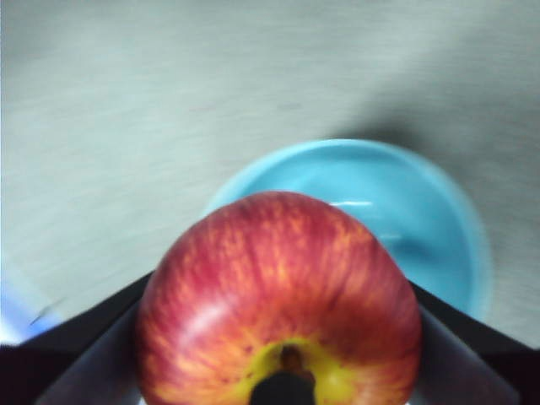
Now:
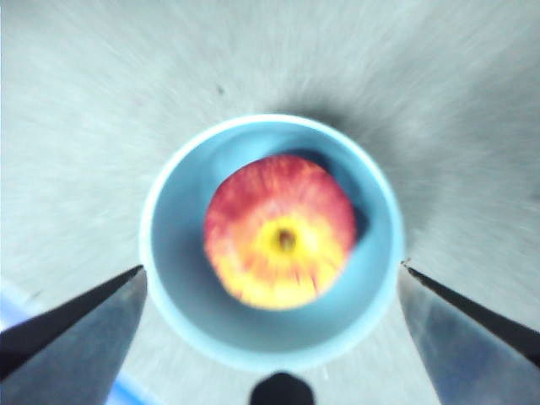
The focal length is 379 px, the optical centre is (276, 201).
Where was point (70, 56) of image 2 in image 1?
[130, 56]
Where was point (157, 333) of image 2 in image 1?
hidden
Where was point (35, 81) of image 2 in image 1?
[90, 78]
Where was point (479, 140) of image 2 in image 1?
out of view
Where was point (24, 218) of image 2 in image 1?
[57, 219]
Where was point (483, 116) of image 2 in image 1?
out of view
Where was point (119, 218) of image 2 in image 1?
[158, 232]
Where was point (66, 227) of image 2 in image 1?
[100, 235]
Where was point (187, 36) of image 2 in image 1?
[257, 50]
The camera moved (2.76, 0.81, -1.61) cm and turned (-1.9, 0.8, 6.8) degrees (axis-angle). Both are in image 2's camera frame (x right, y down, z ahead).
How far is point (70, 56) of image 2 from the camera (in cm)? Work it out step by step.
Same point in image 1: (130, 56)
Lens distortion: small
Corrected for the turn = (130, 56) rotated by (1.9, -0.8, -6.8) degrees = (105, 60)
Disparity in x = 105 − 70 = 35 px
Pixels from centre = 105 − 276 = -171 px
Depth = (focal length × move right − pixels from centre × move ahead) ÷ disparity = (379 × 2.76 − (-171) × (-1.61)) ÷ 35 = (1046.04 − 275.31) ÷ 35 = 770.73 ÷ 35 = 22.0 cm
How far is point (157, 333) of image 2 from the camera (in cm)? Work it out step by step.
Same point in image 1: hidden, so can't triangulate
Depth ≈ 24.2 cm
